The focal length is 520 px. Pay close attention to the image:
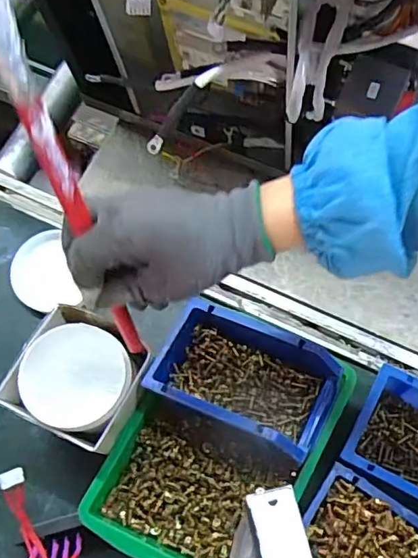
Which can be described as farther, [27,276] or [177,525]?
[27,276]

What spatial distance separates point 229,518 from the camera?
0.47m

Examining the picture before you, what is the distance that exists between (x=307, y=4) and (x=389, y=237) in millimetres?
270

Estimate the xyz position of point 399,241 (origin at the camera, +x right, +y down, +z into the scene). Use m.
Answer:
(0.116, -0.022, 0.307)

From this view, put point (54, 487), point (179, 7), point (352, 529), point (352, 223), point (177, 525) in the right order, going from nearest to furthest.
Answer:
point (352, 223) → point (352, 529) → point (177, 525) → point (54, 487) → point (179, 7)

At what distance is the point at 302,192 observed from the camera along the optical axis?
335 millimetres

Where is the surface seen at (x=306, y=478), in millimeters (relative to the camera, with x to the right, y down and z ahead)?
(93, 191, 465)

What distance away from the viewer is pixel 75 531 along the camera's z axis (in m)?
0.51

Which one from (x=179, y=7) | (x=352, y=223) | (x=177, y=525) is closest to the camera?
(x=352, y=223)

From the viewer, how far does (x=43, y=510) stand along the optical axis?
1.790 ft

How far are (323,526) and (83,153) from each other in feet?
2.70

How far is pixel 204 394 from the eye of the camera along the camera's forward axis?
49.0 centimetres

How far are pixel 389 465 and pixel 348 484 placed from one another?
0.258ft

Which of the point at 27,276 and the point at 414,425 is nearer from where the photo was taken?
the point at 414,425

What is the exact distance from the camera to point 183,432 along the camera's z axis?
50.9 centimetres

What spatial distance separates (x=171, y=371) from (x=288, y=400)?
0.12 meters

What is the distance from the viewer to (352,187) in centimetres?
30.5

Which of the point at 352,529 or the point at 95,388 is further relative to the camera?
the point at 95,388

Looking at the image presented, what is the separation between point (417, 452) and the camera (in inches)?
19.84

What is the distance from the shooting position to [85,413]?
53.9cm

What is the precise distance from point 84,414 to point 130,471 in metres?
0.08

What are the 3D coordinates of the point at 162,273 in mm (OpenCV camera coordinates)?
(-29, -2, 353)

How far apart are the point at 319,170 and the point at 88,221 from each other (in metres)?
0.15
